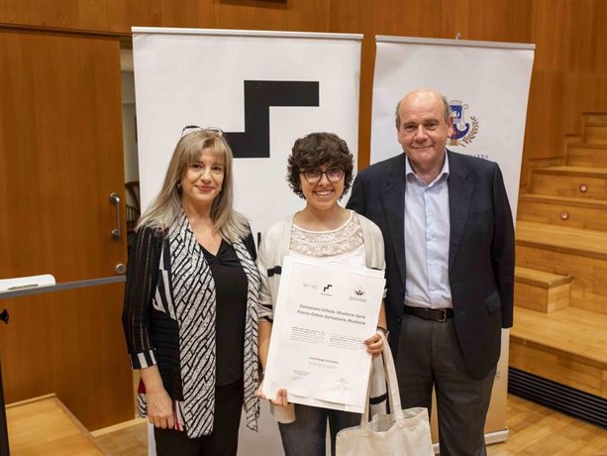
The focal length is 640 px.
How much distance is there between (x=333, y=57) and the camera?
8.22ft

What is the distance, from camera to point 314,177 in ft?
5.42

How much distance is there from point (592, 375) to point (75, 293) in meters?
2.59

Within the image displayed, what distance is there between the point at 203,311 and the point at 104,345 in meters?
1.71

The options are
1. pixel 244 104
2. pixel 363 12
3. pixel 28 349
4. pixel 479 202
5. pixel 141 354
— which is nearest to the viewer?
pixel 141 354

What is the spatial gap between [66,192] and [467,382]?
1.91 meters

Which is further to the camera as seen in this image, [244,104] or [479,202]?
[244,104]

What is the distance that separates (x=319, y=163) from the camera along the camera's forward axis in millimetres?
1625

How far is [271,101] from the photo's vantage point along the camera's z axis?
2.44 metres

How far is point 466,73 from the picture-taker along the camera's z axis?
105 inches

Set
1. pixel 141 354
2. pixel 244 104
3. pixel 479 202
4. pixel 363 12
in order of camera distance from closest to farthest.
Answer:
pixel 141 354, pixel 479 202, pixel 244 104, pixel 363 12

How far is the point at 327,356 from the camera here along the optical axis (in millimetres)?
1635

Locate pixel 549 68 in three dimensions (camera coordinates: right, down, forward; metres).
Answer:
(1.87, -1.21, 4.87)

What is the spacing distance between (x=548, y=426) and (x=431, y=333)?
1.65 meters

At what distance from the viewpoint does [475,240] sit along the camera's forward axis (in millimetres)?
1917

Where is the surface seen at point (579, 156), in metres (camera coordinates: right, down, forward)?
(2.20, -0.57, 5.08)

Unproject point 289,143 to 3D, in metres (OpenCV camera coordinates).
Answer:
(-0.05, -0.33, 2.47)

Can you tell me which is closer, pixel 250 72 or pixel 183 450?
pixel 183 450

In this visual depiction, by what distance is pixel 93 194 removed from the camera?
294 cm

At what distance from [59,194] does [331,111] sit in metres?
1.28

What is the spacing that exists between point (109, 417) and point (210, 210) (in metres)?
1.94

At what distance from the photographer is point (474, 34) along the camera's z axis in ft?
13.6

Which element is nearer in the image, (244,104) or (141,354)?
(141,354)
